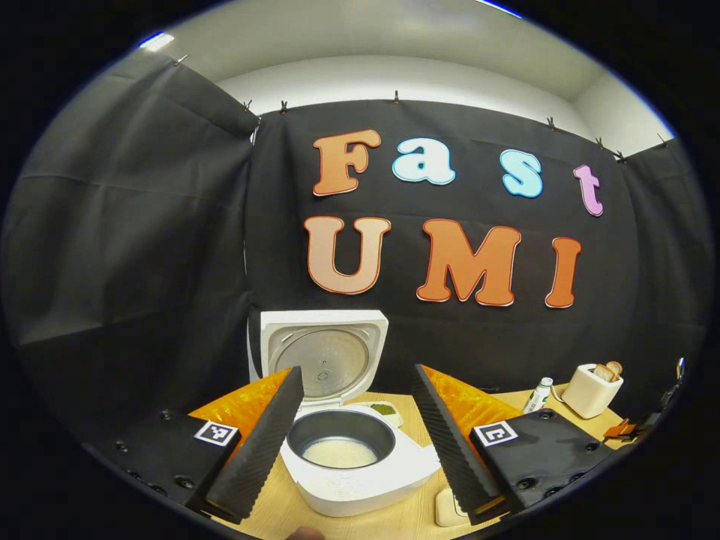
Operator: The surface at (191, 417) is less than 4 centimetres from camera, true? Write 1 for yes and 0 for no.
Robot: 0
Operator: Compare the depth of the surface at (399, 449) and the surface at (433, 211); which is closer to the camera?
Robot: The surface at (399, 449).
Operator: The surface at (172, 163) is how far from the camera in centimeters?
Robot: 51.9 centimetres.
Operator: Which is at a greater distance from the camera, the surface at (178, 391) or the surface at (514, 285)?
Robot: The surface at (514, 285).
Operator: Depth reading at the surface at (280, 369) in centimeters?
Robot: 36.8 centimetres.
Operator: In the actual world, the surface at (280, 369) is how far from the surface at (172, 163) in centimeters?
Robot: 75.9 centimetres.
